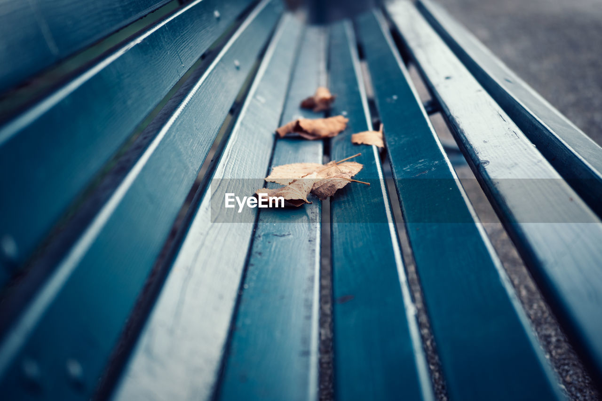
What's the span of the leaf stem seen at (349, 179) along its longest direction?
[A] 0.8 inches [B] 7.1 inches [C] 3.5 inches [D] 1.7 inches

D

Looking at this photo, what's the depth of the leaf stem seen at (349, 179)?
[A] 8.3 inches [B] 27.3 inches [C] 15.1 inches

C

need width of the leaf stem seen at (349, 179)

0.1 inches

